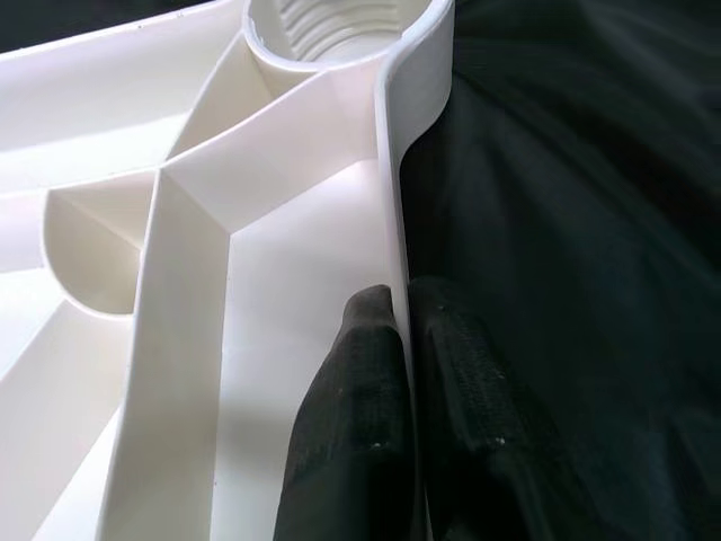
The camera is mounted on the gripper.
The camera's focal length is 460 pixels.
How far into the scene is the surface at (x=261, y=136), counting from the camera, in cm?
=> 13.0 cm.
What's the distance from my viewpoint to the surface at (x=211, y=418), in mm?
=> 120 mm.
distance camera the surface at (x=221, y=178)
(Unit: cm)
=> 13.9 cm.
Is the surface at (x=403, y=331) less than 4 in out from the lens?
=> Yes.
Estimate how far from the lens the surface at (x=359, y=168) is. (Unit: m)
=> 0.144 m.
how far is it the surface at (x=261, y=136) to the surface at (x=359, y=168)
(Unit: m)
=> 0.032 m.
